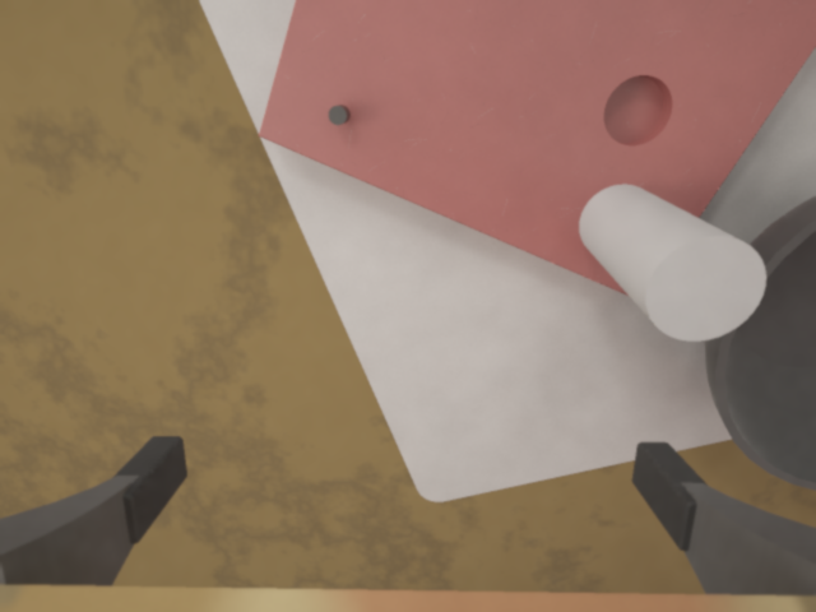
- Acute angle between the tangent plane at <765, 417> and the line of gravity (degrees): 30
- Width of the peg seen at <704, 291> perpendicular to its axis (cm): 3
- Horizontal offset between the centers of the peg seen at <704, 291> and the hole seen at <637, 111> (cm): 4
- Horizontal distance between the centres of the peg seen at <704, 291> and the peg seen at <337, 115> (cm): 10
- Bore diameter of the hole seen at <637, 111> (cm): 2
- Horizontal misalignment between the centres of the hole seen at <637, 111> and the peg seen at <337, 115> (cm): 10
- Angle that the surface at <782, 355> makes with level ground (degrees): 7
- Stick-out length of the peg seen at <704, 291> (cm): 6
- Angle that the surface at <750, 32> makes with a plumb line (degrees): 90
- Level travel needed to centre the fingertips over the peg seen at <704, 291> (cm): 8
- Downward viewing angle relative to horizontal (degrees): 66
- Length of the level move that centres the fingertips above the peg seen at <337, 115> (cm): 8
